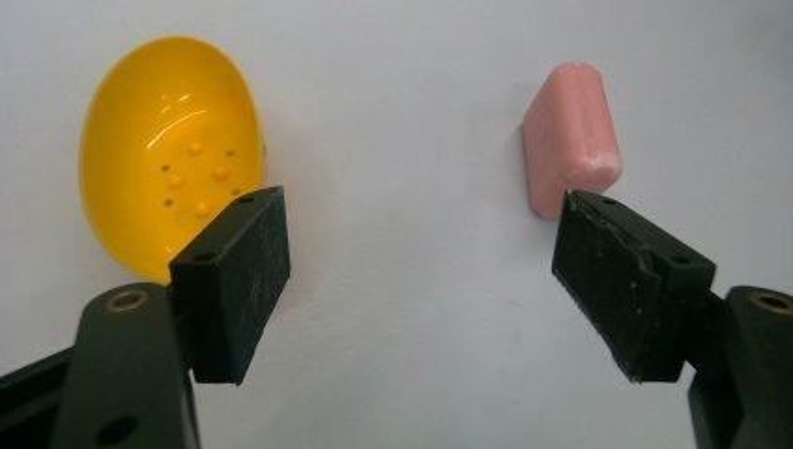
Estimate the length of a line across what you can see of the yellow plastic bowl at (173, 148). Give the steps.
Actual span ≈ 9.5 cm
Edges: (92, 224), (237, 73)
Apparent span = √((237 − 92)² + (224 − 73)²) = 209 px
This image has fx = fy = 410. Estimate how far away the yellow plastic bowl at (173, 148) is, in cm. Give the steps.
Distance = focal length × actual span ÷ apparent span = 410 × 9.5 ÷ 209 = 18.6 cm
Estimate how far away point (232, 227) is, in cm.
8.4
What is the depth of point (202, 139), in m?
0.211
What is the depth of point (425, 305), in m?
0.210
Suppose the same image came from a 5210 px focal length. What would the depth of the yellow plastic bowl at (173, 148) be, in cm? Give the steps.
Distance = focal length × actual span ÷ apparent span = 5210 × 9.5 ÷ 209 = 236.8 cm
